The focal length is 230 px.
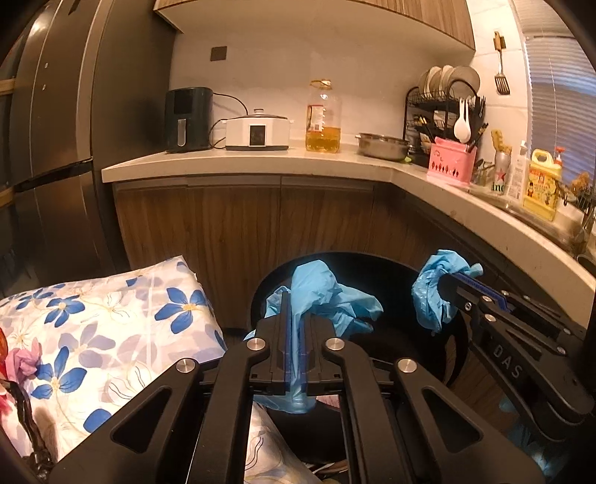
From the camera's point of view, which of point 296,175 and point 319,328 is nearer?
point 319,328

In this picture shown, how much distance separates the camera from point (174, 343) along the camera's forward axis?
0.793 ft

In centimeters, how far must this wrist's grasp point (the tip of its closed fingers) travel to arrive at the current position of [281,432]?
15.7

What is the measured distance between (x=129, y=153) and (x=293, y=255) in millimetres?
807

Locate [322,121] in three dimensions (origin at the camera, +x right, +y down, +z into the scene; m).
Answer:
(0.109, -0.524, 0.881)

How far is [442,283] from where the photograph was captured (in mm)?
143

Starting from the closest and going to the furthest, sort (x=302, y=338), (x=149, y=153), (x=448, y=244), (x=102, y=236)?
(x=302, y=338) → (x=448, y=244) → (x=102, y=236) → (x=149, y=153)

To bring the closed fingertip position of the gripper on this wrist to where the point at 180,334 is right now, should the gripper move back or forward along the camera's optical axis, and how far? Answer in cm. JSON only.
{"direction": "forward", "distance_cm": 12.7}

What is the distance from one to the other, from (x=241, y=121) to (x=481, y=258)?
0.88 meters

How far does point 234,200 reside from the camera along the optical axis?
0.68 meters

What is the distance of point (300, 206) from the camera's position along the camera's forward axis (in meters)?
0.71

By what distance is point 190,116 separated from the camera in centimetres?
81.4

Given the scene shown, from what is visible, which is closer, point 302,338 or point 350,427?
point 350,427

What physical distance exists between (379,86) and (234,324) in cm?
142.3

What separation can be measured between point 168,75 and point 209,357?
1352mm

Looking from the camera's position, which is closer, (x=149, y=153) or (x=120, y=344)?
(x=120, y=344)

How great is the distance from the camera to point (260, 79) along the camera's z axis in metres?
0.96

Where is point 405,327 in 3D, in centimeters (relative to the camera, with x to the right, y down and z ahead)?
(15.3, 11.7, 28.3)

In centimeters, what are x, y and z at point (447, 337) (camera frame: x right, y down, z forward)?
(17.1, 10.7, 20.4)

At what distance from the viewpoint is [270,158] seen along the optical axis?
61.9 cm

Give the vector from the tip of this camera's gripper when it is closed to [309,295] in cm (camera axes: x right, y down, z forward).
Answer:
(0.7, -0.9, -1.6)

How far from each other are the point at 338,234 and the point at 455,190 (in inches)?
16.20

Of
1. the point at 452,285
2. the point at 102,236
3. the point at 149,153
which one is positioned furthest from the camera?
the point at 149,153

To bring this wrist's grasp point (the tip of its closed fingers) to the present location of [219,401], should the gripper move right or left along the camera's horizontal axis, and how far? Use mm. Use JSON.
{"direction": "left", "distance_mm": 22}

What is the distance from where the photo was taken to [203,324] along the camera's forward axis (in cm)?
28.3

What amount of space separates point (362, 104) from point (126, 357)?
1358mm

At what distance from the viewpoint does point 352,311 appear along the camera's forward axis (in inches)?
5.49
